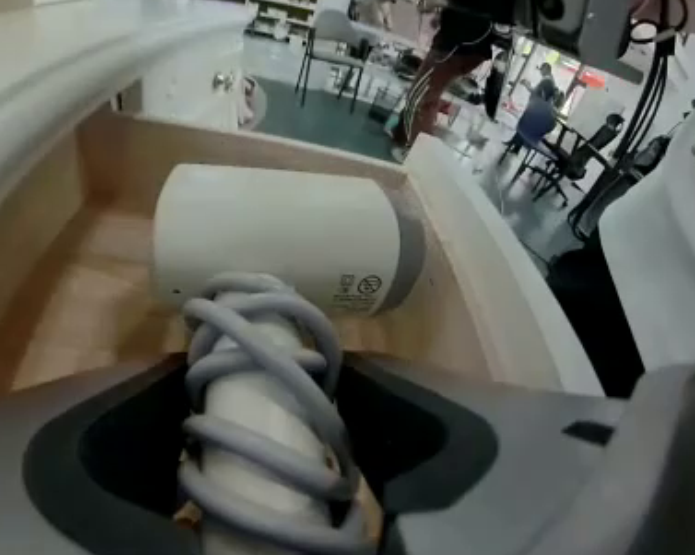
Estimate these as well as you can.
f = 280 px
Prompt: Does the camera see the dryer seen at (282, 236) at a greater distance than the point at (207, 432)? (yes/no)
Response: yes

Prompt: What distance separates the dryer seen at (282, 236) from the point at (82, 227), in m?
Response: approx. 0.180 m

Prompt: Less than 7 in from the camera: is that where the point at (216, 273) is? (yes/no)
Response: yes

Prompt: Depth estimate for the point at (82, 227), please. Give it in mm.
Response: approx. 143 mm

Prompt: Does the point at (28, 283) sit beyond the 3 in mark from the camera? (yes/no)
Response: yes

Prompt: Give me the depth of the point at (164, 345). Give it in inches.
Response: approx. 5.5 in

